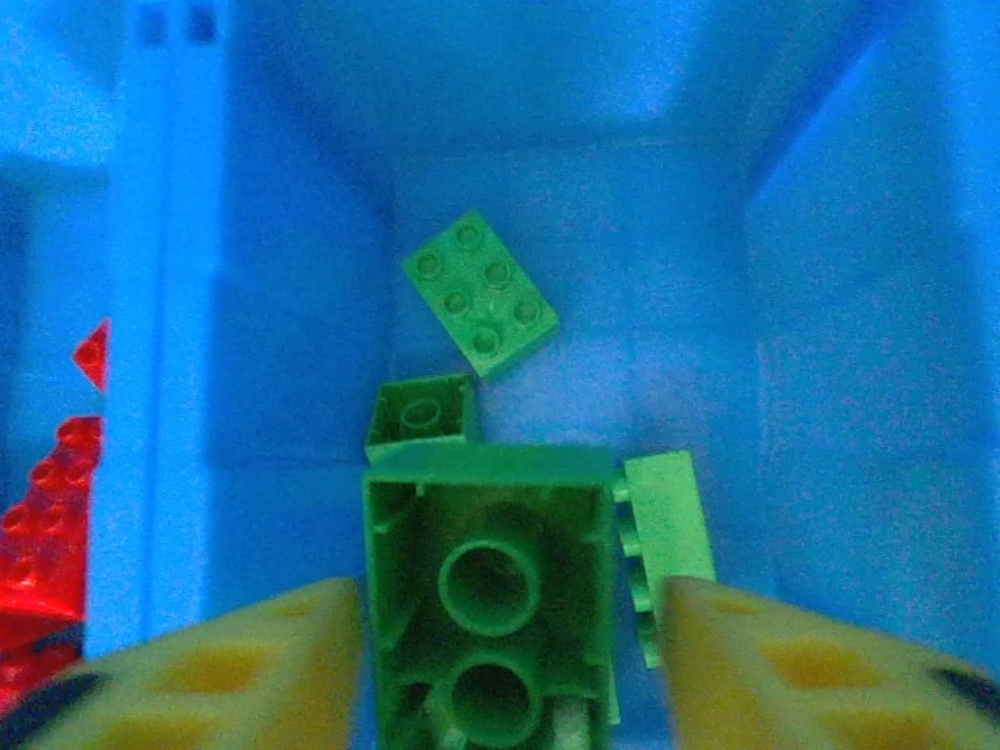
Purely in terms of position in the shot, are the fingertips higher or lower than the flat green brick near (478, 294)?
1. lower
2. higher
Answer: 1.
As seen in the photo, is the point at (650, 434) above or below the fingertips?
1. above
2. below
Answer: 1.
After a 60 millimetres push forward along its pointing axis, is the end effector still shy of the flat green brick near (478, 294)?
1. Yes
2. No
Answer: 1.
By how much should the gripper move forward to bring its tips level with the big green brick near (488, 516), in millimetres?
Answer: 7 millimetres.
